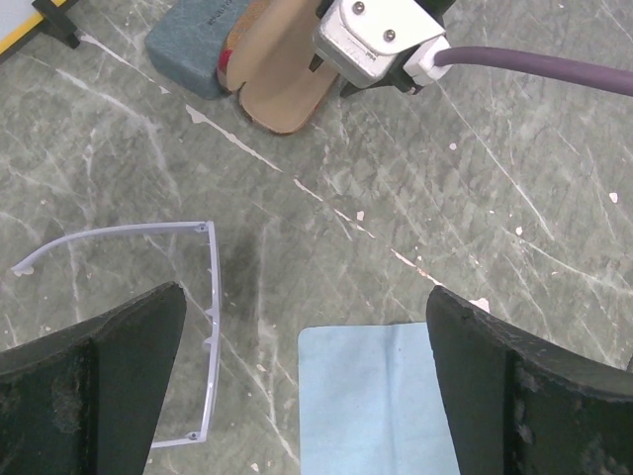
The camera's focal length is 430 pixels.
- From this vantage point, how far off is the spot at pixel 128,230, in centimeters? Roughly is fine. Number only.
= 31
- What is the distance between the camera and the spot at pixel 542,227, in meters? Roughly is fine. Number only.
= 0.38
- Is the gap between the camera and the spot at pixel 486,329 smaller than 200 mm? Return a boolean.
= True
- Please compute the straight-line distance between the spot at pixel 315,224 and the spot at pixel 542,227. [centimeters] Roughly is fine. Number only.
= 20
